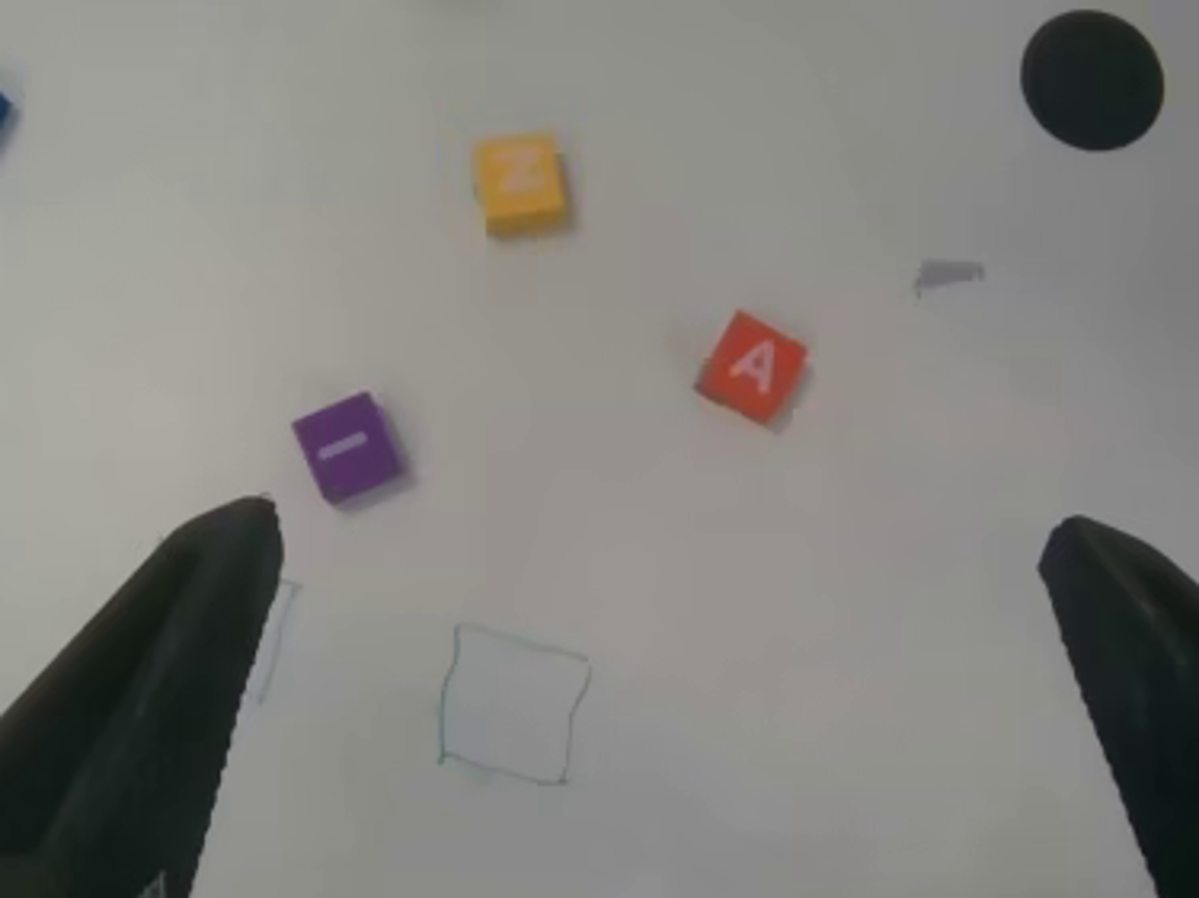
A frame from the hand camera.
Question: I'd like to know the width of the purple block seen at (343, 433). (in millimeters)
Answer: About 30mm

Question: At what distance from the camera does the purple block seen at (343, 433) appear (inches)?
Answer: About 14.3in

